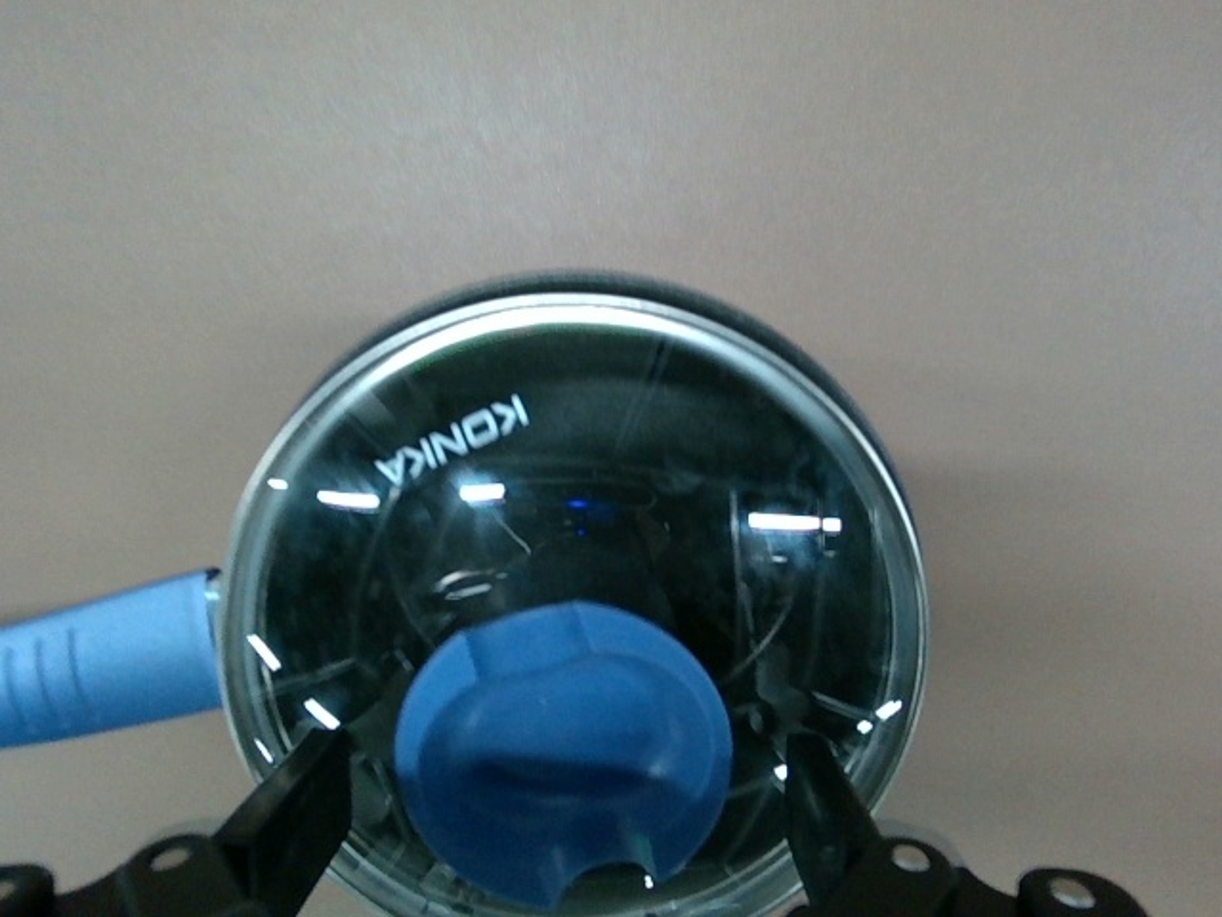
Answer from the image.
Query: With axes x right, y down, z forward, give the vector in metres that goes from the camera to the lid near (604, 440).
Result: -0.003, -0.006, 0.155
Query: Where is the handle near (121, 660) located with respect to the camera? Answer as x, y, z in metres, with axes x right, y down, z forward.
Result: -0.128, 0.050, 0.189
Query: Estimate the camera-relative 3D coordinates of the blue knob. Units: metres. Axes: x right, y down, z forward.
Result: -0.010, 0.048, 0.130
